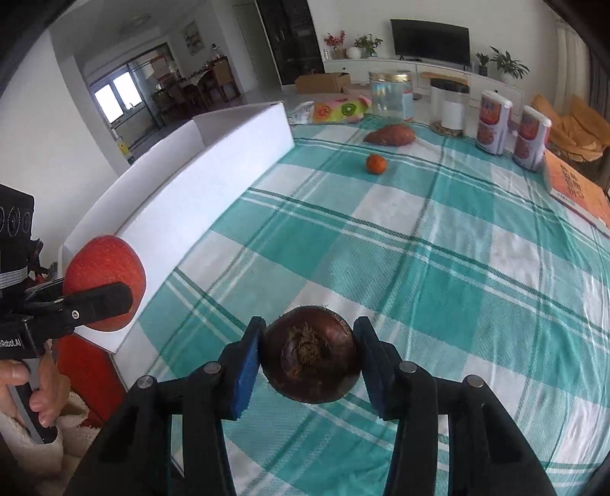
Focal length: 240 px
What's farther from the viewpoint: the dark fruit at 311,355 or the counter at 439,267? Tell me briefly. Looks like the counter.
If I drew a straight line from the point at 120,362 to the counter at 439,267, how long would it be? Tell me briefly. Straight line: 415 millimeters.
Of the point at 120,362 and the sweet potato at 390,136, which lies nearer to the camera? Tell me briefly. Pretty sure it's the point at 120,362.
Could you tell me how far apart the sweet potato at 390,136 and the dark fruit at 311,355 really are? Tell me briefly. Around 386 millimeters.
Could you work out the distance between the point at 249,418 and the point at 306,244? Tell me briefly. Estimated: 194 millimeters.
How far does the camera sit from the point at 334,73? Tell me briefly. Roughly 2075 millimeters from the viewpoint.
